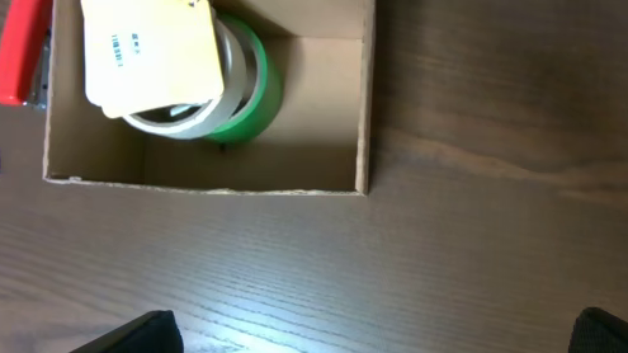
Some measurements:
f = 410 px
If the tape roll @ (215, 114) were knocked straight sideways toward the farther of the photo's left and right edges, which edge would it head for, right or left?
Right
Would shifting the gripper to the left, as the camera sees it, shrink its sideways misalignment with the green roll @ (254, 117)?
Yes
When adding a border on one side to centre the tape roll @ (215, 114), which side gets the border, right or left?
Left
